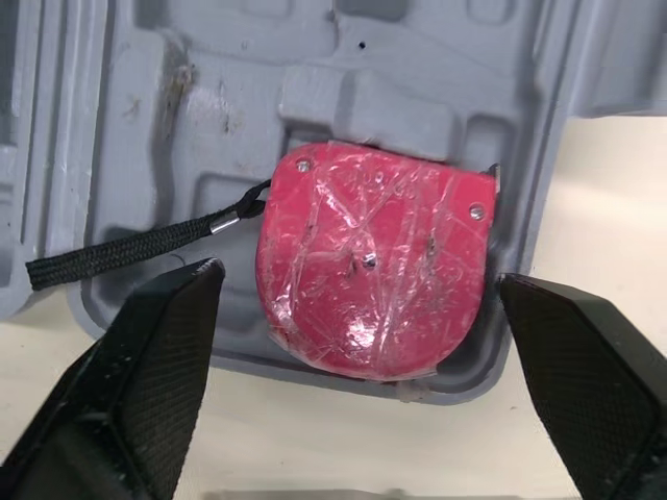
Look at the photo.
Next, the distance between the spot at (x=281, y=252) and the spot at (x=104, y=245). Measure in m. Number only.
0.049
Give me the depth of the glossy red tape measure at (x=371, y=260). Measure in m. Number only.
0.097
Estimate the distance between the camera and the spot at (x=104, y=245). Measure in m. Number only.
0.106
